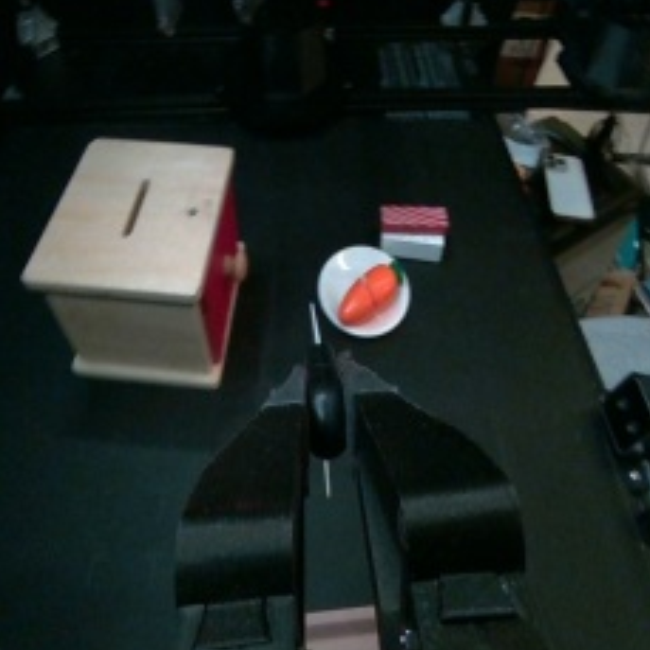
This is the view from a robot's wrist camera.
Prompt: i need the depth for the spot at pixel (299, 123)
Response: 615 mm.

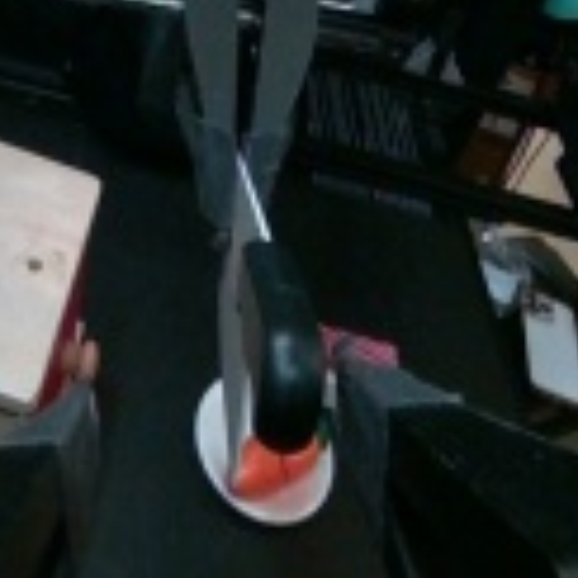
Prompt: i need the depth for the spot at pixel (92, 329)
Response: 534 mm.

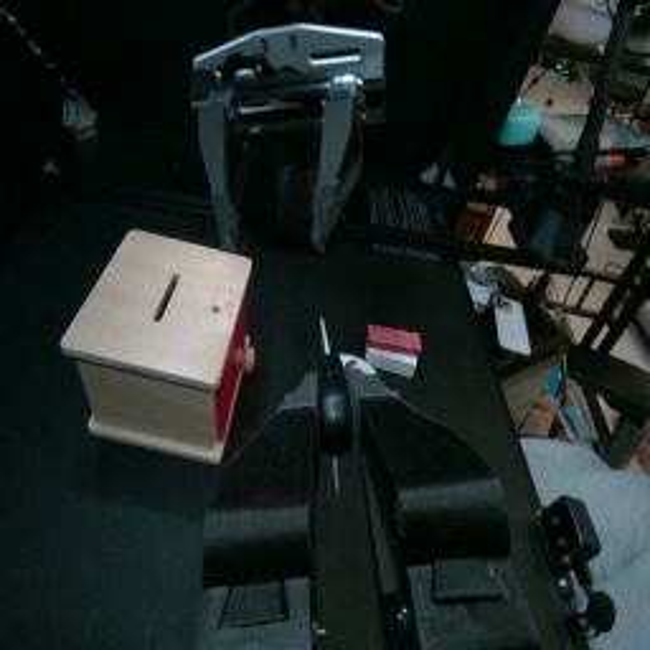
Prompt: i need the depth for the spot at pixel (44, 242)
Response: 578 mm.

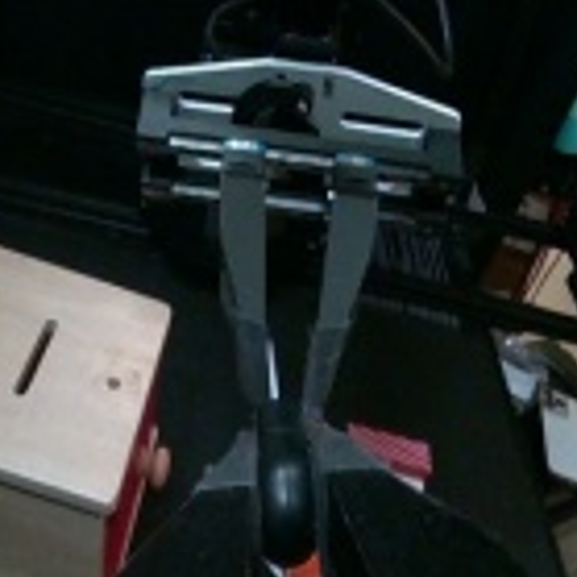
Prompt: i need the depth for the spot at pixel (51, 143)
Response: 765 mm.

